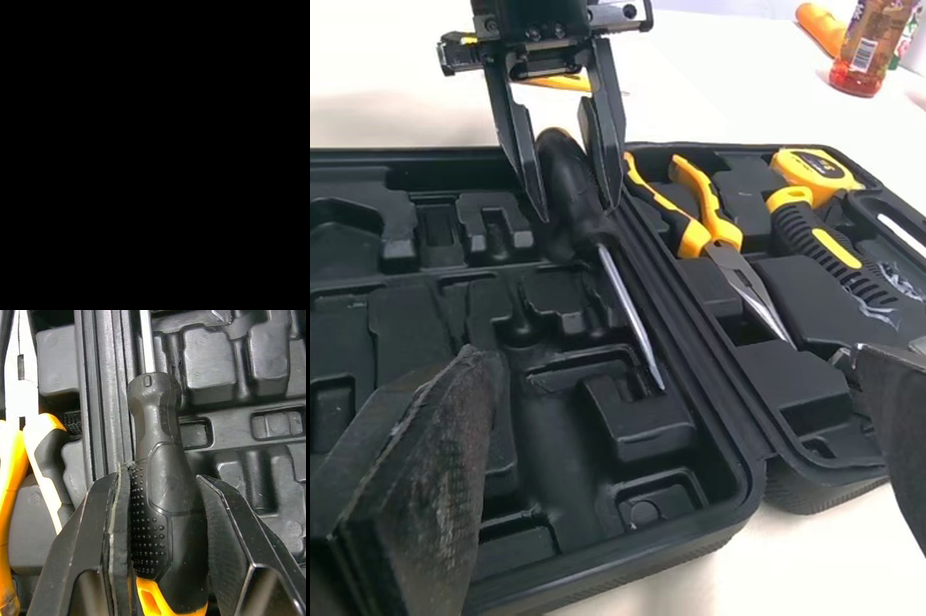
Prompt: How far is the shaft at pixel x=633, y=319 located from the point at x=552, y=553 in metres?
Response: Around 0.089 m

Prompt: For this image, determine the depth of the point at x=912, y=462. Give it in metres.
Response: Around 0.078 m

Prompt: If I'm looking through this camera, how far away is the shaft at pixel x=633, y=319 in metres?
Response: Around 0.200 m

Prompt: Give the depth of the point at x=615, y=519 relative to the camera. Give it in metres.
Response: Around 0.151 m

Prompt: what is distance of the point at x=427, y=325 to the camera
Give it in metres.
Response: Around 0.187 m

